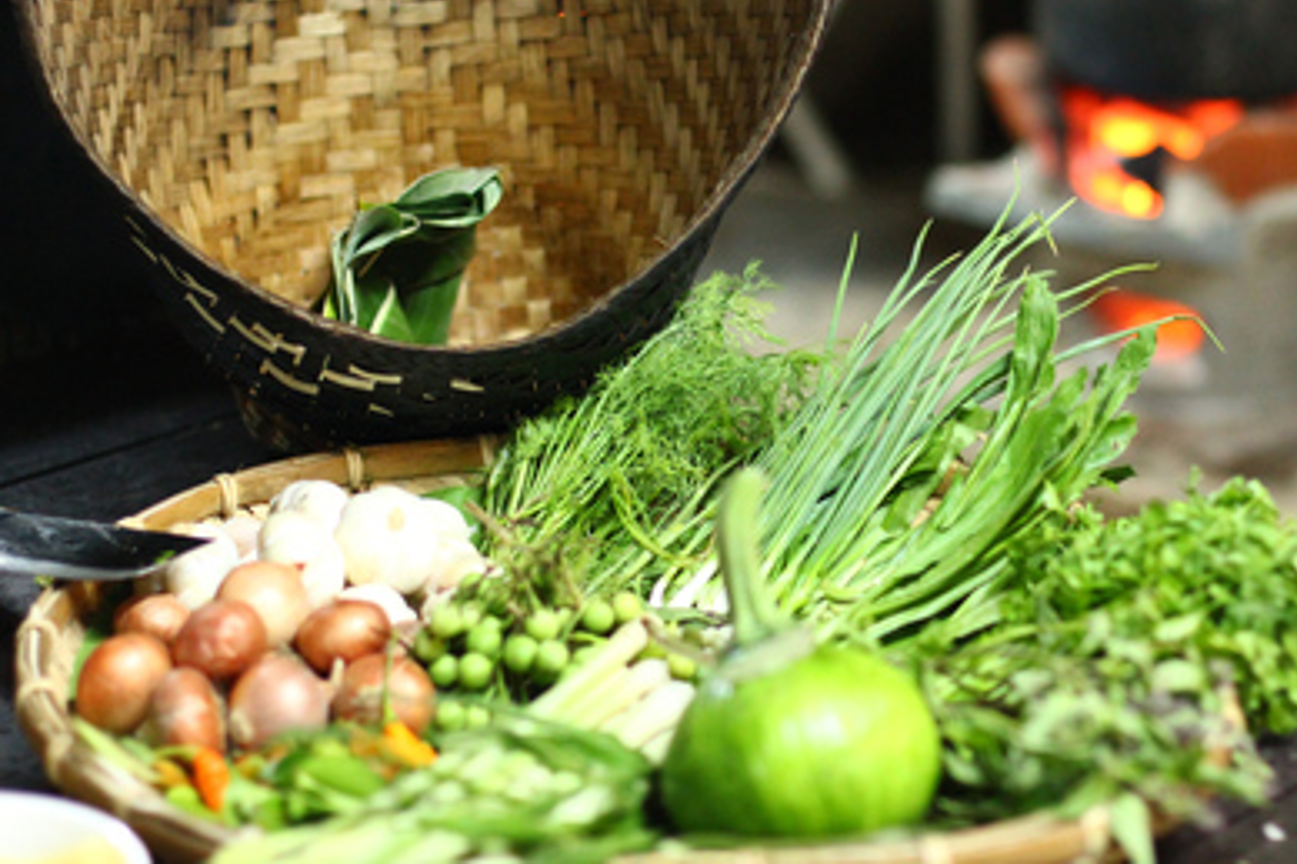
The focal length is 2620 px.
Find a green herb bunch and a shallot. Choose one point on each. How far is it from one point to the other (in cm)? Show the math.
Green herb bunch: pixel (648, 445), depth ~ 94.8 cm
Shallot: pixel (275, 702), depth ~ 81.1 cm
Gap across the image ~ 13.0 cm
Depth gap = 94.8 - 81.1 = 13.7 cm
Total distance = sqrt(gap across the image**2 + depth gap**2) = sqrt(13.0**2 + 13.7**2) = 18.9 cm
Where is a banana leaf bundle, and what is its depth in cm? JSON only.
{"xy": [411, 255], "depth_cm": 103.8}
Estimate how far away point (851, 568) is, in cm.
91.0
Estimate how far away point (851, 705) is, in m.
0.752
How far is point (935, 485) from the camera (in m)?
0.940
